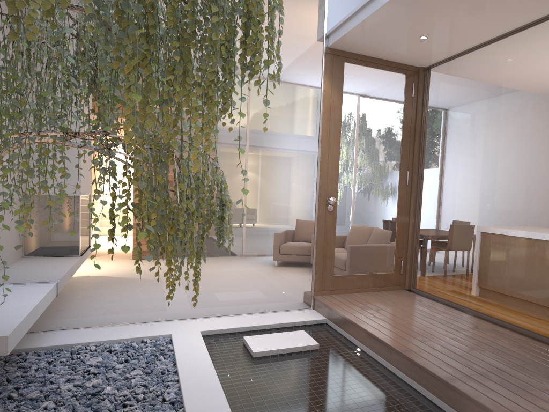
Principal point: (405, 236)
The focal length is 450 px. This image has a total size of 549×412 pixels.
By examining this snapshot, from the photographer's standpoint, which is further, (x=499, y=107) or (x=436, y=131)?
(x=436, y=131)

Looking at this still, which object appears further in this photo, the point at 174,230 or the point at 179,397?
the point at 179,397

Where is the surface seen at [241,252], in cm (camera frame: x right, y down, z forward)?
(-149, 15, 420)

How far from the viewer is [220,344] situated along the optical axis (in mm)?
3578

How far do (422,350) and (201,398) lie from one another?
1.38m

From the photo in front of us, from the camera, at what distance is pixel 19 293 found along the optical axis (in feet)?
10.4

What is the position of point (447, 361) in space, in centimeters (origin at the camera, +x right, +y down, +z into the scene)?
(31, 80, 288)

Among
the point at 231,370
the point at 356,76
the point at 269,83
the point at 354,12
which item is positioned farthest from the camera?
the point at 356,76

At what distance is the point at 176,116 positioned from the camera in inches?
58.8

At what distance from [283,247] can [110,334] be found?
61.2 inches

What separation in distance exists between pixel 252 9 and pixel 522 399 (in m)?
2.16

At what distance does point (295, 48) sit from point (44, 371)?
322cm

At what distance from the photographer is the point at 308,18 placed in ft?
14.1

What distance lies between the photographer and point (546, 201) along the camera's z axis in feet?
11.2

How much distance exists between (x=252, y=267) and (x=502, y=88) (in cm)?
277

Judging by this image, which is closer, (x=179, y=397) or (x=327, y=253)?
(x=179, y=397)

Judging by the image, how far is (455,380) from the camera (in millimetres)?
2590

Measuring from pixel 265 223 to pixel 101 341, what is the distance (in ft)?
5.21

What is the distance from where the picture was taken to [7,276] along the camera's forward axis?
7.34ft

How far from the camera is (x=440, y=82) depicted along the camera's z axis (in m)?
4.68

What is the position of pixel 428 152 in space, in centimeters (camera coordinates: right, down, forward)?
(28, -90, 486)

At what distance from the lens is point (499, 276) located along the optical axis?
12.7ft

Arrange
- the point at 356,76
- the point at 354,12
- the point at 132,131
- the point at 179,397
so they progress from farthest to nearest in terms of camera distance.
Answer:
the point at 356,76 → the point at 354,12 → the point at 179,397 → the point at 132,131
